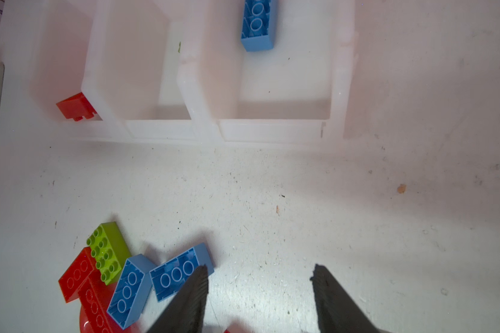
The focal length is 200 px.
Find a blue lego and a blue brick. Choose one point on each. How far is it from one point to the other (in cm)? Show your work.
Blue lego: at (134, 284), depth ≈ 22.9 cm
Blue brick: at (172, 273), depth ≈ 21.1 cm
Gap in the image plane ≈ 5.5 cm
Depth gap = 22.9 − 21.1 = 1.8 cm
Straight-line distance = √(gap in the image plane² + depth gap²) = √(5.5² + 1.8²) = 5.8 cm
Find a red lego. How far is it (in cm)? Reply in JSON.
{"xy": [76, 107], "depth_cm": 24.3}
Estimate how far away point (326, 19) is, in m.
0.207
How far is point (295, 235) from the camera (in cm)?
19.5
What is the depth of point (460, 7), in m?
0.173
